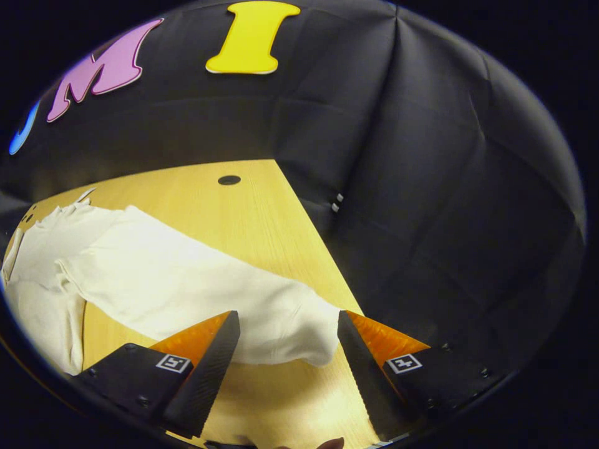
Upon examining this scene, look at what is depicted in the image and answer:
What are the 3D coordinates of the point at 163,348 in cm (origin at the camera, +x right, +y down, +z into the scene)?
(-7.3, 7.6, 6.9)

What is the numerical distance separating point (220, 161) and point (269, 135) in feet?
0.560

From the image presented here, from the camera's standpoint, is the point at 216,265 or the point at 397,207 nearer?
the point at 216,265

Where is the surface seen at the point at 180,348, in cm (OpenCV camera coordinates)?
(-6.3, 7.6, 7.4)

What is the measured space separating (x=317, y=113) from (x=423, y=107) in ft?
0.978

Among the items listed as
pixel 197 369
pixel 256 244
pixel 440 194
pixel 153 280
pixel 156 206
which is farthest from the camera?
pixel 440 194

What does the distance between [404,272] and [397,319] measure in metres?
0.167

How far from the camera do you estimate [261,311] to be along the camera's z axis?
189mm

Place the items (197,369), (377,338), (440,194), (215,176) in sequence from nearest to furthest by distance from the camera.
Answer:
1. (197,369)
2. (377,338)
3. (440,194)
4. (215,176)

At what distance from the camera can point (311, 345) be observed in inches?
6.30

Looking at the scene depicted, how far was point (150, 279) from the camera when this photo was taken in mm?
194

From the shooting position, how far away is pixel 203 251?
25.3 centimetres

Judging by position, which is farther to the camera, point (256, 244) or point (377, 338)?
point (256, 244)

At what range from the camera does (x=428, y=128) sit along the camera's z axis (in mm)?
358

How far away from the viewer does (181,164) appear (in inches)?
19.67

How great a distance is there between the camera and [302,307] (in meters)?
0.195

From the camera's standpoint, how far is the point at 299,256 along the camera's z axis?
0.887 feet

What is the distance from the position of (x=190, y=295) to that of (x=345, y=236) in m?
0.524

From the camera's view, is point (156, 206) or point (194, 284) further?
point (156, 206)

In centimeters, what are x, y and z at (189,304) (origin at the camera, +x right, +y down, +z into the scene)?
(-11.9, 9.9, 17.9)

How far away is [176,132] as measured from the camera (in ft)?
1.321

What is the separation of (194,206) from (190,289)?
0.203 m

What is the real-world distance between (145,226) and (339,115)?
57.7 cm
